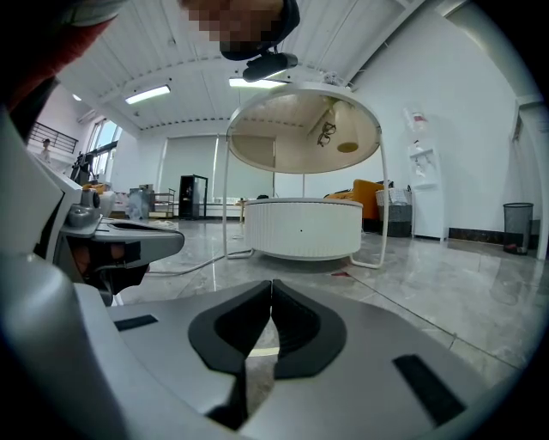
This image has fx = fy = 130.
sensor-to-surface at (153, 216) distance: 8.7 feet
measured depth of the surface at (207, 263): 1.2 feet
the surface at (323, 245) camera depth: 1.0 feet
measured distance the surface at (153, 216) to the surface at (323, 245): 13.2 feet
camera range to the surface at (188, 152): 10.5 feet
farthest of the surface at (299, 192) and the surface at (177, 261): the surface at (299, 192)
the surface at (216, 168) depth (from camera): 11.1 feet
